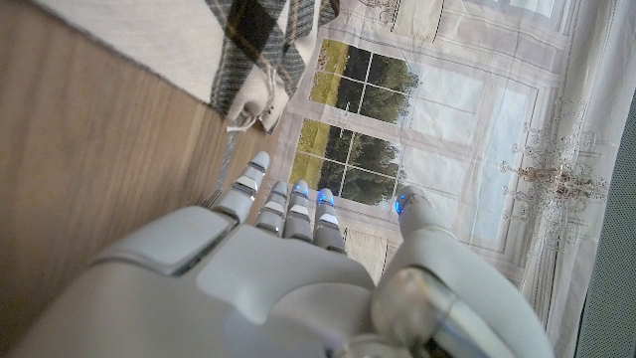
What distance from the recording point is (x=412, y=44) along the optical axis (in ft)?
1.800

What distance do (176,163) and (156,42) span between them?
80 millimetres

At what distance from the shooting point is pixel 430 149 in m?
0.546

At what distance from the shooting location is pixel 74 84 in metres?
0.094

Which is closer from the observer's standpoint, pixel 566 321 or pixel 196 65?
pixel 196 65

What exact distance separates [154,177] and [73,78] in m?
0.074

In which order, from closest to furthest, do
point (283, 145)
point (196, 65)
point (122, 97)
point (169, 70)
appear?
point (122, 97)
point (169, 70)
point (196, 65)
point (283, 145)

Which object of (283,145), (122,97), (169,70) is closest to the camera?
(122,97)

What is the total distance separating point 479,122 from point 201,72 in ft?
2.035

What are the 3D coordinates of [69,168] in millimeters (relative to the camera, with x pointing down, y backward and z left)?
(-8, -100, 115)

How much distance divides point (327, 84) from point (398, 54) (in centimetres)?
19.2

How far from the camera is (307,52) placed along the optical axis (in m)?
0.286

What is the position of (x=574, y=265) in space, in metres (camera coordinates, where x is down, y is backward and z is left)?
(0.180, -0.548, -0.627)

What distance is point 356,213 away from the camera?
53.8 cm

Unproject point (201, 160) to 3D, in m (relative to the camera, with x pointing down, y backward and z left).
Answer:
(-0.023, -0.212, 0.116)

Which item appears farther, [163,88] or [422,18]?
[422,18]

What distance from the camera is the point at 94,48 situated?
9.9 cm

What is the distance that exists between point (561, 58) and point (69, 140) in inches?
35.68

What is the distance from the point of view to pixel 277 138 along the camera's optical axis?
518 millimetres

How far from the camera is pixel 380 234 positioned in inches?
21.25

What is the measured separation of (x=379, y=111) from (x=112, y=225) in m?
0.527

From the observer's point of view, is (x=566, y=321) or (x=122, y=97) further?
(x=566, y=321)

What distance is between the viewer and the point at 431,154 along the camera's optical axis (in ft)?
1.789
